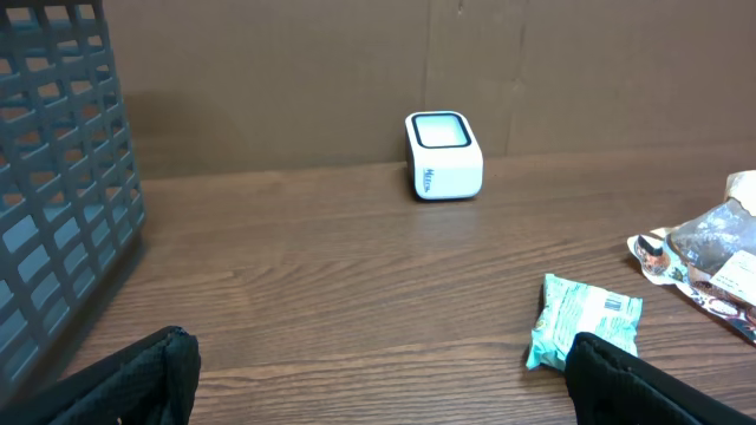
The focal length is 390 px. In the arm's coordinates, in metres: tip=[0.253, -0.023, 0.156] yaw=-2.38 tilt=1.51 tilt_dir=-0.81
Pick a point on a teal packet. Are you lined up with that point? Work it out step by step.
Teal packet: at (584, 308)
Where the gripper would land if it went straight down: below the image
Gap right in the image: about 0.162 m
Gap up in the image: about 0.158 m
Image right, in the arm's axes = (cos(yaw), sin(yaw)) = (cos(-2.38), sin(-2.38)) = (-0.724, -0.690)
Image up, in the arm's axes = (-sin(yaw), cos(yaw)) = (0.690, -0.724)
Move = gap right * image right + gap up * image up = 0.162 * (-0.724, -0.690) + 0.158 * (0.690, -0.724) = (-0.008, -0.226) m
Goal = tip + move = (0.253, -0.023) + (-0.008, -0.226) = (0.245, -0.249) m
Length of the move = sqrt((-0.008)^2 + (-0.226)^2) = 0.226 m
Lined up (within 0.02 m)? 0.226 >= 0.02, so no
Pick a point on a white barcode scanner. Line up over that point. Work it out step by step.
White barcode scanner: at (444, 157)
Where the gripper would land if it went straight down: below the image
Gap right in the image: about 0.083 m
Gap up in the image: about 0.392 m
Image right, in the arm's axes = (cos(yaw), sin(yaw)) = (cos(-2.38), sin(-2.38)) = (-0.724, -0.690)
Image up, in the arm's axes = (-sin(yaw), cos(yaw)) = (0.690, -0.724)
Move = gap right * image right + gap up * image up = 0.083 * (-0.724, -0.690) + 0.392 * (0.690, -0.724) = (0.210, -0.341) m
Goal = tip + move = (0.253, -0.023) + (0.210, -0.341) = (0.463, -0.364) m
Length of the move = sqrt(0.210^2 + (-0.341)^2) = 0.400 m
Lined up before moving (within 0.02 m)? 0.400 >= 0.02, so no
